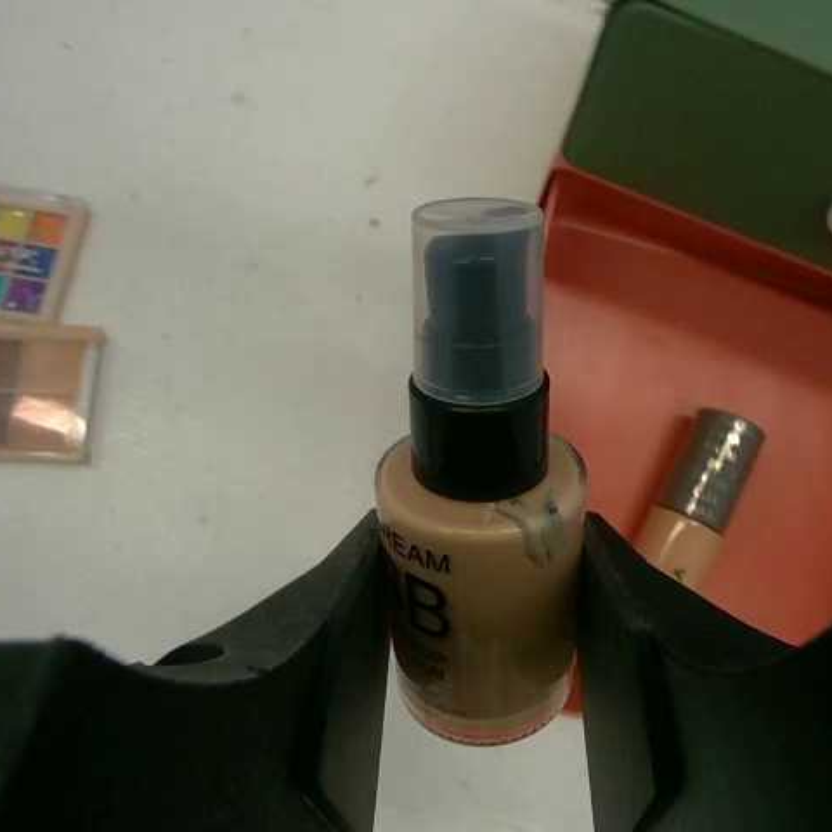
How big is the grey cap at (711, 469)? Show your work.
Actual span ≈ 4.6 cm
Edge pixels: (690, 517), (736, 416)
Apparent span = √((736 − 690)² + (517 − 416)²) = 111 px
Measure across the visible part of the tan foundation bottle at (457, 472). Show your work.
Actual span ≈ 3.6 cm
Edge pixels: (377, 472), (585, 472)
Apparent span = 585 − 377 = 208 px
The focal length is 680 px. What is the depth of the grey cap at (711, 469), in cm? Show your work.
Distance = focal length × actual span ÷ apparent span = 680 × 4.6 ÷ 111 = 28.2 cm
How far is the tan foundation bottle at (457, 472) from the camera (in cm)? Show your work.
Distance = focal length × actual span ÷ apparent span = 680 × 3.6 ÷ 208 = 11.8 cm
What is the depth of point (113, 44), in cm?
38.3
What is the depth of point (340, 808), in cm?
8.0
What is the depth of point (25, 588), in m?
0.310
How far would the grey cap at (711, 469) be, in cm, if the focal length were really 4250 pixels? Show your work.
Distance = focal length × actual span ÷ apparent span = 4250 × 4.6 ÷ 111 = 176.1 cm
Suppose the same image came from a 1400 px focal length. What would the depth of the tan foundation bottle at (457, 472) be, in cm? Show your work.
Distance = focal length × actual span ÷ apparent span = 1400 × 3.6 ÷ 208 = 24.2 cm
